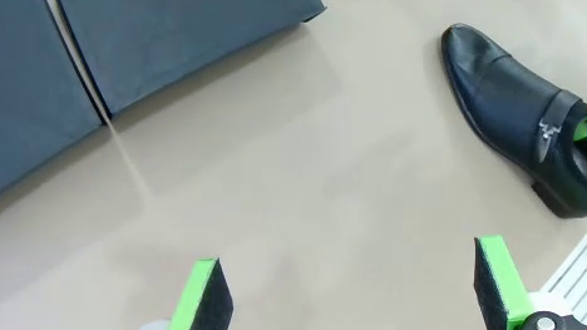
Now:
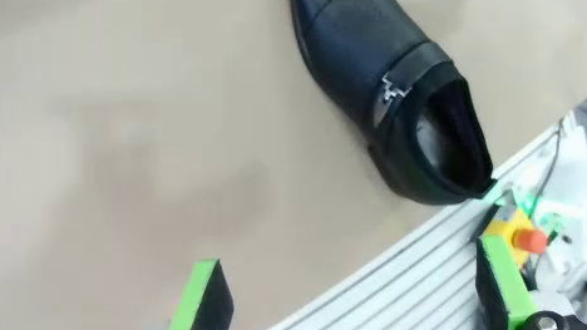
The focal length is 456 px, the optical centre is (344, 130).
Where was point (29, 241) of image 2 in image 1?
[293, 307]
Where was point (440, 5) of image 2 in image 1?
[549, 66]
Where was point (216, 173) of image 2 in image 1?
[432, 225]
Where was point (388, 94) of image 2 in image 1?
[546, 134]
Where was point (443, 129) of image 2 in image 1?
[585, 153]
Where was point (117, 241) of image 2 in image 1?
[367, 293]
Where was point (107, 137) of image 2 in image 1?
[347, 211]
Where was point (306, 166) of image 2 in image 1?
[493, 208]
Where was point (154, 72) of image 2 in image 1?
[372, 156]
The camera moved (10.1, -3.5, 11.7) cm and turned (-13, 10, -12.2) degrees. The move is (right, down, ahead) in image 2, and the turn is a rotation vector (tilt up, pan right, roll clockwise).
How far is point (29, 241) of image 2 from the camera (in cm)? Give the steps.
In image 1: (293, 307)
Lens distortion: too large to triangulate
Depth by eye ≈ 28.0 cm
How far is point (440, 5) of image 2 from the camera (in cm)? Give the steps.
In image 1: (549, 66)
Lens distortion: too large to triangulate
Depth by eye ≈ 47.1 cm
